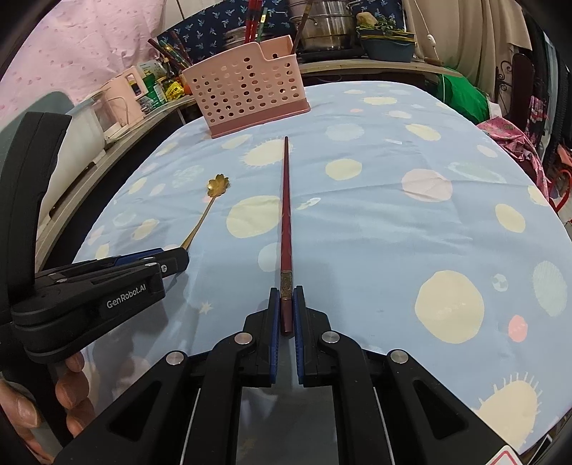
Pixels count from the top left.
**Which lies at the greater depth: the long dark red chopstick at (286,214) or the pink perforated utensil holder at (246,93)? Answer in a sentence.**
In this photo, of the long dark red chopstick at (286,214) and the pink perforated utensil holder at (246,93), the more distant one is the pink perforated utensil holder.

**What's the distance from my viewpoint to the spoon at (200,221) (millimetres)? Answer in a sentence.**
Seen from the camera, the spoon at (200,221) lies at a depth of 202 mm.

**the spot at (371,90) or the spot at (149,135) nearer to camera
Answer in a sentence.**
Of the two, the spot at (371,90) and the spot at (149,135), the one nearest the camera is the spot at (371,90).

